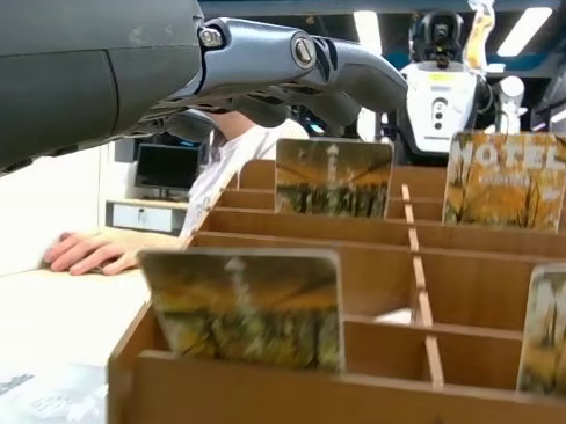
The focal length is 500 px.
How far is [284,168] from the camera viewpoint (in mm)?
231

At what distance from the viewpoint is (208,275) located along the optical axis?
12.9 cm

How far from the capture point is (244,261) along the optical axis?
4.88 inches

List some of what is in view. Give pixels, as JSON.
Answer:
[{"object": "box", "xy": [36, 415]}]

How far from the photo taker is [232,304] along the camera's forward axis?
135 millimetres

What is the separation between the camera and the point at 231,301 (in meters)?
0.135
